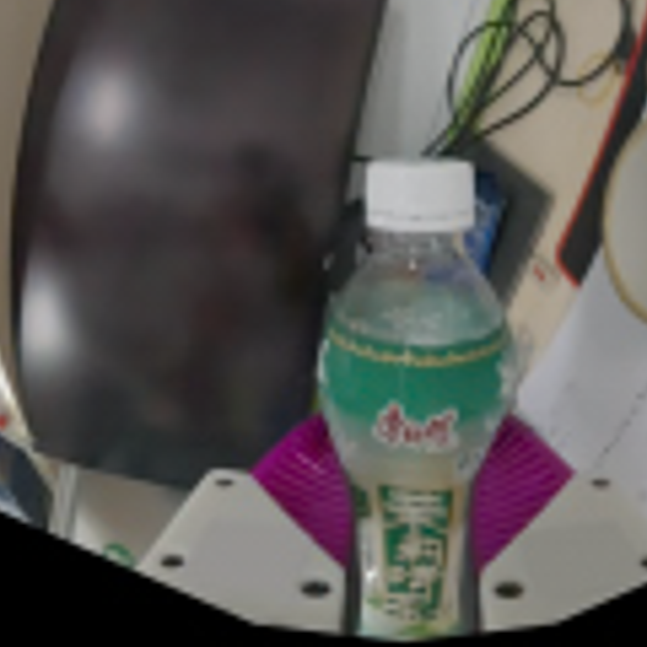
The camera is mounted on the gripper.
### Is the point at (29, 229) nearer the camera than the point at (88, 8) is? True or false?
False

### Camera distance of the point at (212, 256)?
41.5 cm

### The point at (358, 67) — depth?
37.1 cm

### Estimate depth: the point at (401, 94).
45.8 cm

### What is the depth value of the point at (315, 88)?
37.3 cm

### Distance, the point at (212, 256) to the point at (88, 8)?
25.9 cm

### What's the straight distance from the point at (358, 67) over to the point at (315, 88)?
4.4 cm

